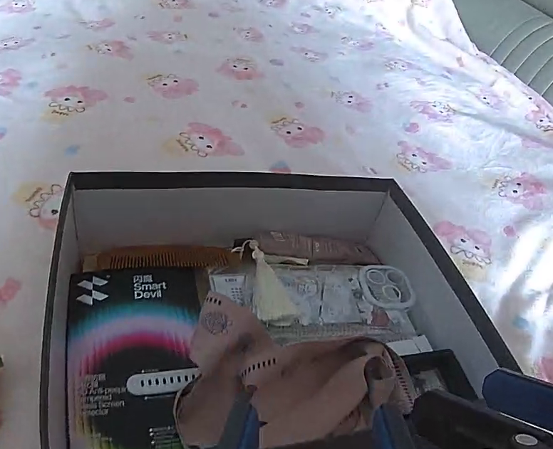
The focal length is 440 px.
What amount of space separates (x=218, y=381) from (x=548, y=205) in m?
0.521

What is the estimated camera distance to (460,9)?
1.115 m

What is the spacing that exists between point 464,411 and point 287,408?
0.155 m

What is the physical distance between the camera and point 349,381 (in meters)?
0.267

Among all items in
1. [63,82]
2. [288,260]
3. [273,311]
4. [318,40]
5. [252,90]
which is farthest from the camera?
[318,40]

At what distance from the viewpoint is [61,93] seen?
55.9 centimetres

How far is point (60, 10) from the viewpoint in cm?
79.9

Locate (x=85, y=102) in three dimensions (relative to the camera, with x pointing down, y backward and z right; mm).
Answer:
(-177, -556, -262)

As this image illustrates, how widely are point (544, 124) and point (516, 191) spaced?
36.4 centimetres

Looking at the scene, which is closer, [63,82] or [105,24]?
[63,82]

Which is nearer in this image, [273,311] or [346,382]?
[346,382]

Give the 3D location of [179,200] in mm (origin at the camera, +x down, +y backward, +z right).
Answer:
(-22, -365, -81)

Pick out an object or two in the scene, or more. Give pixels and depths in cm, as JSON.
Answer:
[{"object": "box", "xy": [236, 181], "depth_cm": 37.0}, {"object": "brown wooden comb", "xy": [143, 257], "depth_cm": 37.0}, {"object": "bed", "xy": [243, 76], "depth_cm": 75.1}]

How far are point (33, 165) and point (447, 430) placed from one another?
480 mm

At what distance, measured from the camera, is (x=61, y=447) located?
0.673 ft

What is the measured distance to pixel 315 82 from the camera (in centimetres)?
81.1

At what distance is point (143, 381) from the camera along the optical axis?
269 millimetres

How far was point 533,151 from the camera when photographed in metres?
0.638
